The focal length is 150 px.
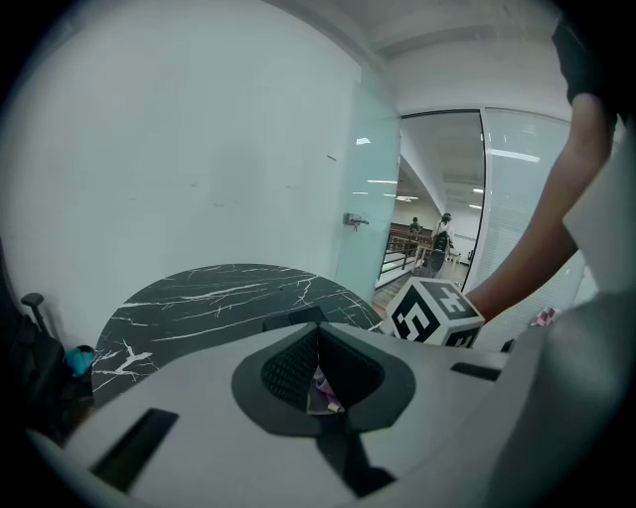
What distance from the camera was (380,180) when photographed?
4.183ft

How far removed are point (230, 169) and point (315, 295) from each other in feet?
2.200

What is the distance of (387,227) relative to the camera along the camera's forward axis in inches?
61.85

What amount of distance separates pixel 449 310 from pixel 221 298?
1.740ft

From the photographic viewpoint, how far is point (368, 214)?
4.246 ft

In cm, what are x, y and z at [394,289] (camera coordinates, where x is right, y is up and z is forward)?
(136.9, -67.6, 246.0)

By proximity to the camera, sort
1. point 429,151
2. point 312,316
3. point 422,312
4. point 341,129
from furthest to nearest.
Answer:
point 429,151 > point 341,129 > point 312,316 > point 422,312

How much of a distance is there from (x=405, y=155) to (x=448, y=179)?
2903 mm

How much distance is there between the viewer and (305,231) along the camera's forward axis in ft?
3.080

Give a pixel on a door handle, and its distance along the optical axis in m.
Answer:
(357, 220), 0.941 m

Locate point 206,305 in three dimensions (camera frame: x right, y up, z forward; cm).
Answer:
(-32.2, -15.7, 36.5)

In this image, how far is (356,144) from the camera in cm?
100.3

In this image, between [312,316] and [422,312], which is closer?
[422,312]

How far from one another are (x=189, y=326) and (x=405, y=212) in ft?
18.821

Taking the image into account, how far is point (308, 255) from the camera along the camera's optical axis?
1.000m

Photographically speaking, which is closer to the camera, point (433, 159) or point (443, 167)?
point (433, 159)

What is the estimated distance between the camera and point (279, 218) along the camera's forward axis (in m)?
0.809

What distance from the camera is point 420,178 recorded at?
258.1 cm
